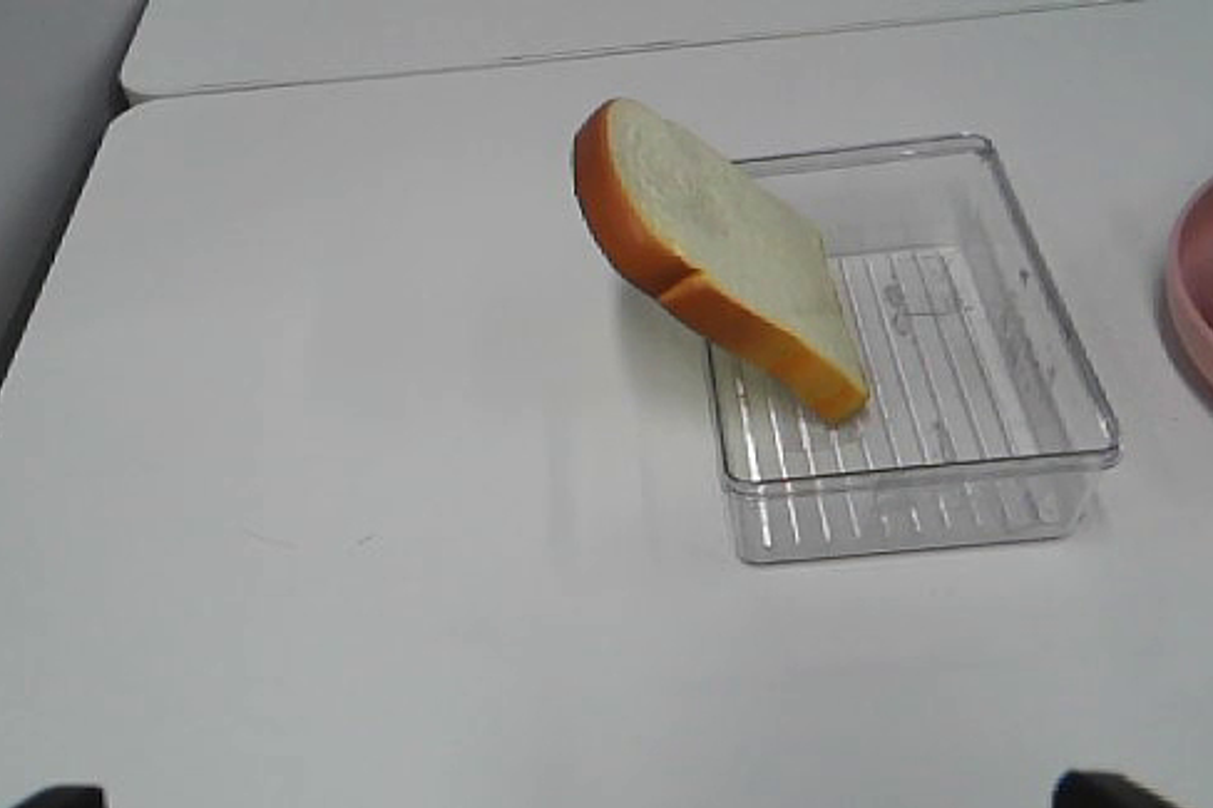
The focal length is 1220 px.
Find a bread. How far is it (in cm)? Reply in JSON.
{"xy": [689, 229], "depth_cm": 44.1}
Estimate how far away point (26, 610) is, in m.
0.46
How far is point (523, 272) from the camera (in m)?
0.57
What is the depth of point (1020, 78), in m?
0.63
